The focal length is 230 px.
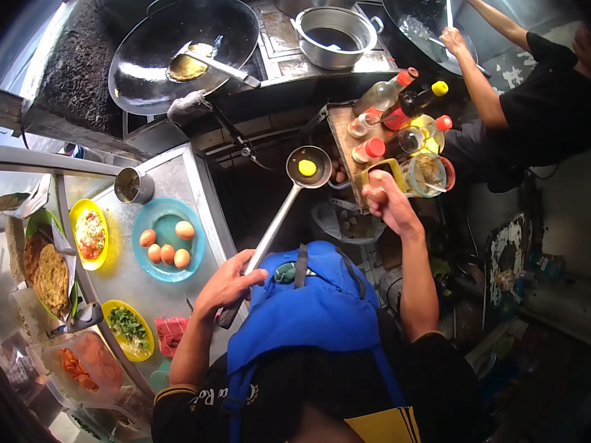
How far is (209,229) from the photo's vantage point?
1.828 feet

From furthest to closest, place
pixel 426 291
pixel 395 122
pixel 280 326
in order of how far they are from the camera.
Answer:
pixel 395 122 > pixel 426 291 > pixel 280 326

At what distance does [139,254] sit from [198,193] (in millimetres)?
241

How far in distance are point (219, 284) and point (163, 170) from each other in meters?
0.384

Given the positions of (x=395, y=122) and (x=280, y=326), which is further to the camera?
(x=395, y=122)

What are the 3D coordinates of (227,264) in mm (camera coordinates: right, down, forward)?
(-119, 75, 383)

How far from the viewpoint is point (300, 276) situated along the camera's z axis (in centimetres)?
47.0

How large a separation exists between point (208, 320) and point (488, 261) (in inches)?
38.83

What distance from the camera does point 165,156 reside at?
535 millimetres

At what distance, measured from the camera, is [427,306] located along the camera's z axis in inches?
13.94

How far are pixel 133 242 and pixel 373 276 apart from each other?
1389 millimetres

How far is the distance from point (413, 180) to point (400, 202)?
17.7 centimetres

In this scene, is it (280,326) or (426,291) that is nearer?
(280,326)

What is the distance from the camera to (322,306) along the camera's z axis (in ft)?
1.167

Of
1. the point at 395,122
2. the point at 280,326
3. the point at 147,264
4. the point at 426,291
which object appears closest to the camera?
the point at 280,326

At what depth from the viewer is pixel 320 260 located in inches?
21.69

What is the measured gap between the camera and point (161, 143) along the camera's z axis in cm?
65.9

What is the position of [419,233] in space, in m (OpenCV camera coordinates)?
(0.239, 0.021, 0.392)

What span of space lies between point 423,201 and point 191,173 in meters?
1.489

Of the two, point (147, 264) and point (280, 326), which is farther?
point (147, 264)

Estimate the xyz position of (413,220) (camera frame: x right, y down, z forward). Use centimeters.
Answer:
(22.5, -0.2, 39.5)

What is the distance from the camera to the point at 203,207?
0.556m

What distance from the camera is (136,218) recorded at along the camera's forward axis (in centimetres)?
50.2
